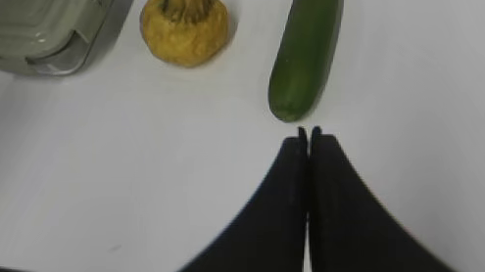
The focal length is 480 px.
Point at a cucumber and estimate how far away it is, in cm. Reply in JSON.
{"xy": [302, 66], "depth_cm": 37.5}
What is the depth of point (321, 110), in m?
0.396
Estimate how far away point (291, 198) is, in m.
0.088
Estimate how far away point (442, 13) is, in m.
0.442
